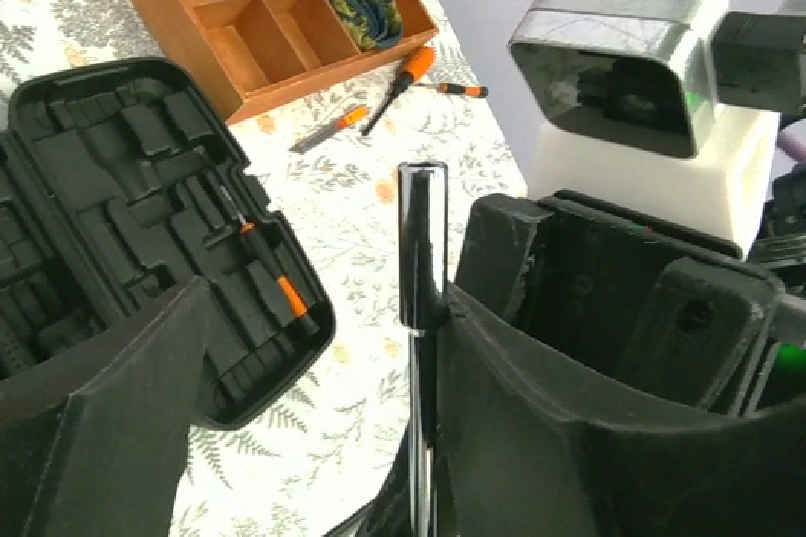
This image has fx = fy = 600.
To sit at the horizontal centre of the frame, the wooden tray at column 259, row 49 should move right.
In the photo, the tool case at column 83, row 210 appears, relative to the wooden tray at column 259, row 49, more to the left.
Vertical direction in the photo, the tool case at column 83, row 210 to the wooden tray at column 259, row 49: up.
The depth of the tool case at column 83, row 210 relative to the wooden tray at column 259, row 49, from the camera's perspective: closer.
